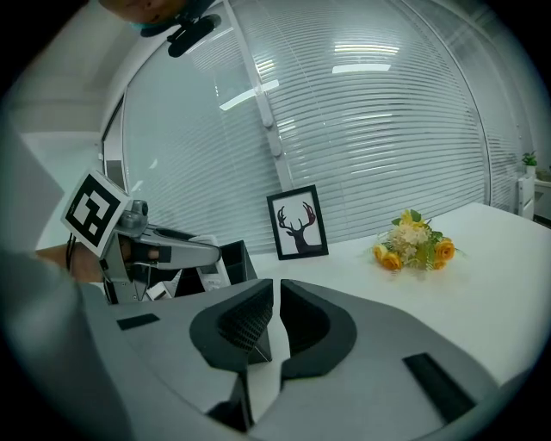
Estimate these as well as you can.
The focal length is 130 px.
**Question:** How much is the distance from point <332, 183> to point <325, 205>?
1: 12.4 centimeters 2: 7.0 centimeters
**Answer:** 2

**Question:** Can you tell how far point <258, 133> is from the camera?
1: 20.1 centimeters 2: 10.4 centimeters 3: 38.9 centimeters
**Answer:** 3

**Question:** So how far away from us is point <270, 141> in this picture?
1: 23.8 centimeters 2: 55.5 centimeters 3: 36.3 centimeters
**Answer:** 3

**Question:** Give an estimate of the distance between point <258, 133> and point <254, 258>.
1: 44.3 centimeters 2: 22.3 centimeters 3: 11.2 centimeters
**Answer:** 1

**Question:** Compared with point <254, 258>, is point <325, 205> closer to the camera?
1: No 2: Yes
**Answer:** 2

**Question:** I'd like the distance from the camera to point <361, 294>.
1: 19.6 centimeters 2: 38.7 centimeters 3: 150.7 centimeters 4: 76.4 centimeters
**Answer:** 1

